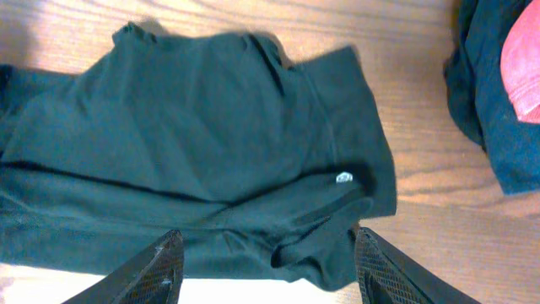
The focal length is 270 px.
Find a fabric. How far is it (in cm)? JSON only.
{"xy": [195, 136], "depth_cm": 35.7}
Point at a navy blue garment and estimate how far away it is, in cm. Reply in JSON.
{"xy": [494, 111], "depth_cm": 25.6}
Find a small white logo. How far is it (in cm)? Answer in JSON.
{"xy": [343, 178], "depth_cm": 29.9}
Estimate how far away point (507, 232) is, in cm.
29.8
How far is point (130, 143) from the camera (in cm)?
36.9
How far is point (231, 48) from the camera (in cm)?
36.4
